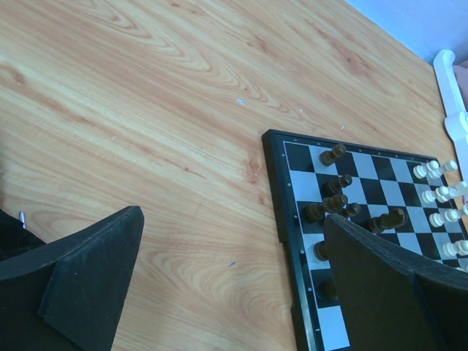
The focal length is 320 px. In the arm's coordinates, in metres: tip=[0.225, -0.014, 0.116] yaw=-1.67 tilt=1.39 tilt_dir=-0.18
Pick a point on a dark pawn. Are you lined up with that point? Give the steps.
Dark pawn: at (327, 157)
Where the gripper would land, going straight down: (170, 266)
Error right in the picture: about 0.145 m
Error up in the picture: about 0.123 m
Picture right, in the arm's axes = (cos(yaw), sin(yaw)) = (cos(-1.67), sin(-1.67)) = (-0.099, -0.995)
Picture up, in the arm's axes = (-sin(yaw), cos(yaw)) = (0.995, -0.099)
Move = error right * picture right + error up * picture up = 0.145 * (-0.099, -0.995) + 0.123 * (0.995, -0.099) = (0.108, -0.156) m
Goal = tip + move = (0.225, -0.014) + (0.108, -0.156) = (0.333, -0.170) m
Length of the move = sqrt(0.108^2 + (-0.156)^2) = 0.190 m
Lined up (within 0.02 m)? 0.190 >= 0.02, so no
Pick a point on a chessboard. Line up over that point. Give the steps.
Chessboard: at (386, 188)
Where the gripper would land, going straight down: (170, 266)
Error right in the picture: about 0.236 m
Error up in the picture: about 0.112 m
Picture right, in the arm's axes = (cos(yaw), sin(yaw)) = (cos(-1.67), sin(-1.67)) = (-0.099, -0.995)
Picture up, in the arm's axes = (-sin(yaw), cos(yaw)) = (0.995, -0.099)
Move = error right * picture right + error up * picture up = 0.236 * (-0.099, -0.995) + 0.112 * (0.995, -0.099) = (0.088, -0.246) m
Goal = tip + move = (0.225, -0.014) + (0.088, -0.246) = (0.313, -0.260) m
Length of the move = sqrt(0.088^2 + (-0.246)^2) = 0.261 m
Already lined up (within 0.02 m)? 0.261 >= 0.02, so no
